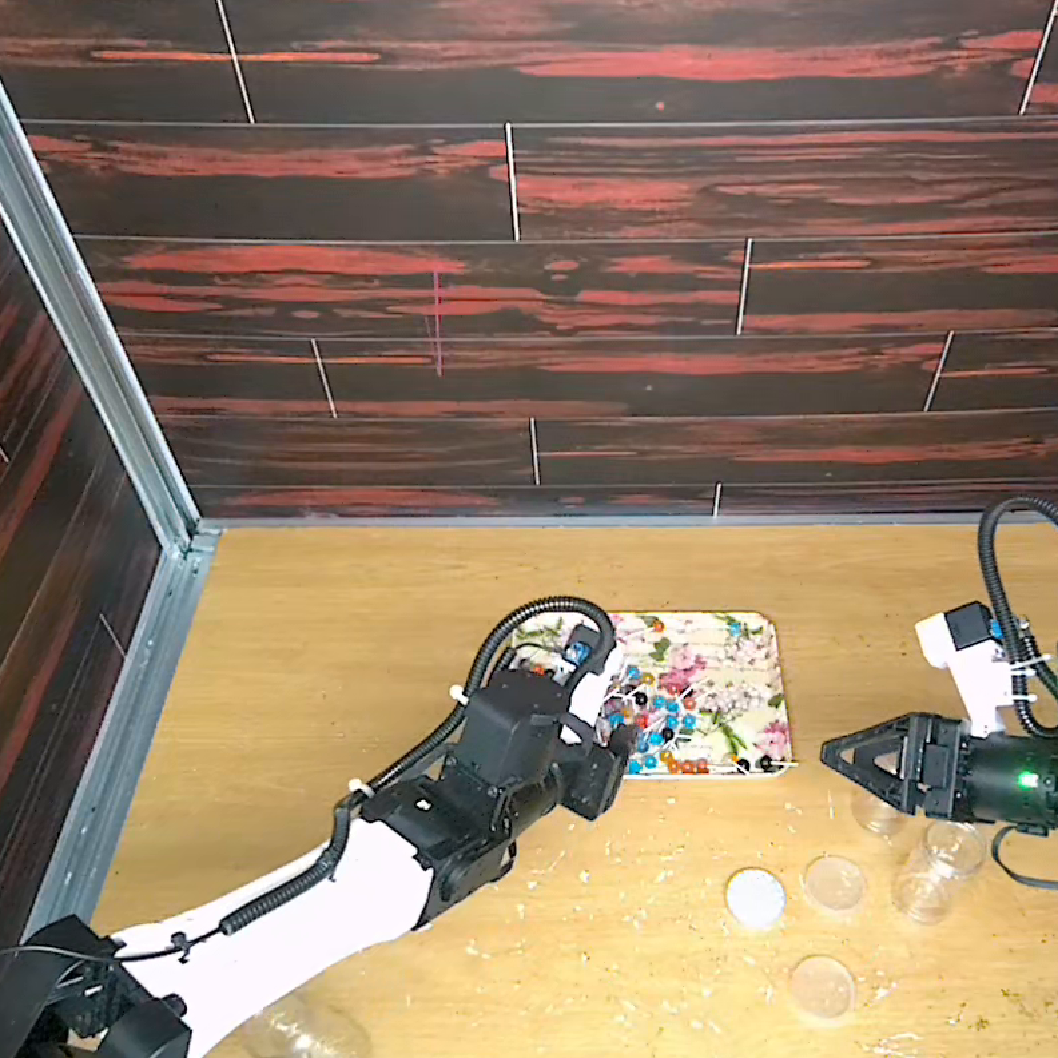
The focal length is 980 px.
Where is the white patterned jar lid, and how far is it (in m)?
(756, 901), 0.907 m
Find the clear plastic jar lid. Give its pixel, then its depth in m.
(834, 885), 0.926 m
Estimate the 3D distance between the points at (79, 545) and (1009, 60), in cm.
100.5
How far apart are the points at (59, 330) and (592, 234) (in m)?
0.55
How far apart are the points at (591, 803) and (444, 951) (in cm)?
24.6
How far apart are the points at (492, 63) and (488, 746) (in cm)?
57.7
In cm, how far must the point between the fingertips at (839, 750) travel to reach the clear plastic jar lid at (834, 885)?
26.2
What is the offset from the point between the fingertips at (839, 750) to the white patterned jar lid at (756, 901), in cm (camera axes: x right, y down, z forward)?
-3.1, 16.5, 18.7
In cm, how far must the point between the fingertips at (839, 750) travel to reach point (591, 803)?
19.3
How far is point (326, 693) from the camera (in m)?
1.07
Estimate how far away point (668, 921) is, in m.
0.91
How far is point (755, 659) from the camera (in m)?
1.09
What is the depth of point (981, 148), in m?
0.89
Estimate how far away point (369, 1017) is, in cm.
85.8
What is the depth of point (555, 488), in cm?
120.5
